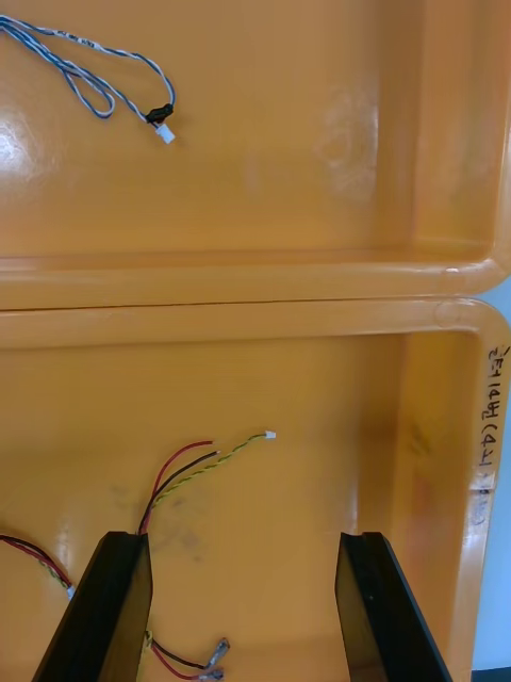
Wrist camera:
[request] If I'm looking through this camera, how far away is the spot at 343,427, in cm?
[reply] about 25.9 centimetres
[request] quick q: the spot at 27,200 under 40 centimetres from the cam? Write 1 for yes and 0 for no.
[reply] 1
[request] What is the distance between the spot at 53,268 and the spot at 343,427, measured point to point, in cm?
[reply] about 18.4 centimetres
